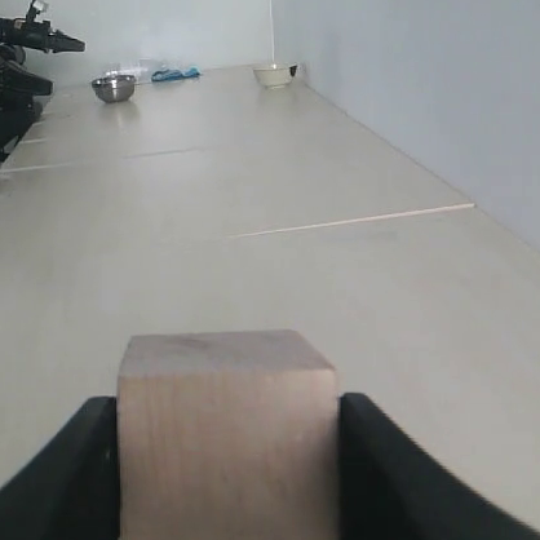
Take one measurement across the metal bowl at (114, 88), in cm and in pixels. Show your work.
Real span: about 10.9 cm
Edges: (94, 91), (135, 85)
Span in the image = sqrt((135 - 94)^2 + (91 - 85)^2) = 41 px
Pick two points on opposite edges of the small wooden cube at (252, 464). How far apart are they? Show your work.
Real span: about 3.6 cm
Edges: (120, 469), (336, 461)
Span in the image = sqrt((336 - 120)^2 + (469 - 461)^2) = 216 px
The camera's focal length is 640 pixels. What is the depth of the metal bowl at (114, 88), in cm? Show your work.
Distance = focal length * real span / span in the image = 640 * 10.9 / 41 = 170.1 cm
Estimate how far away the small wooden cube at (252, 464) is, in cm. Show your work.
Distance = focal length * real span / span in the image = 640 * 3.6 / 216 = 10.7 cm
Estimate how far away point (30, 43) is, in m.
1.575
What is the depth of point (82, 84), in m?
1.959
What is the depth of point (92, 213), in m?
0.927
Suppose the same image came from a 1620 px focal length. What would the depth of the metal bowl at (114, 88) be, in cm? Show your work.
Distance = focal length * real span / span in the image = 1620 * 10.9 / 41 = 430.7 cm
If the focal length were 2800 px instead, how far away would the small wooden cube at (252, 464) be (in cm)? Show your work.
Distance = focal length * real span / span in the image = 2800 * 3.6 / 216 = 46.7 cm
